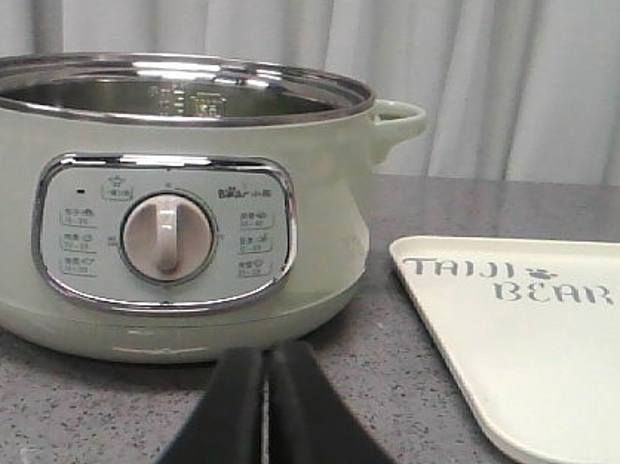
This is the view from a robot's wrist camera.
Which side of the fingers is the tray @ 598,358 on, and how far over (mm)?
190 millimetres to the right
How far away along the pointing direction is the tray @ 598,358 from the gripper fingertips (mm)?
247 millimetres
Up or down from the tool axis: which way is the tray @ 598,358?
down
